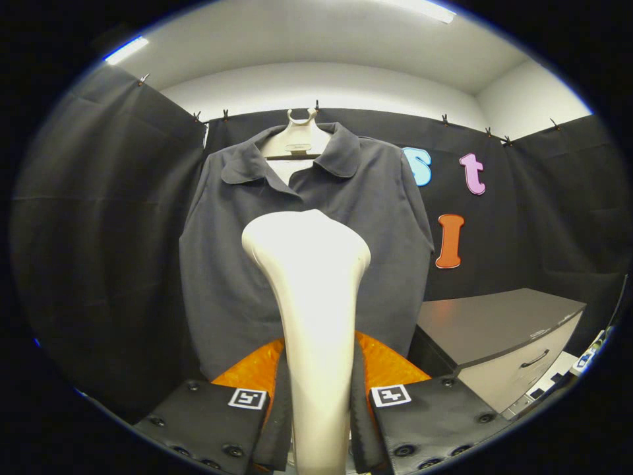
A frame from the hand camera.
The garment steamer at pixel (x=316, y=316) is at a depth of 10.7 cm.
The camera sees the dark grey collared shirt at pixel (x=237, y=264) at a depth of 36.1 cm.
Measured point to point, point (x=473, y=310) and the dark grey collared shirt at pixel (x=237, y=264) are 56.9 cm apart.
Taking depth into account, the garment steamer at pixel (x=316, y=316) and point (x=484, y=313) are 53.2 cm apart.
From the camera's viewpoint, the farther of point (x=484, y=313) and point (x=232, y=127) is point (x=232, y=127).
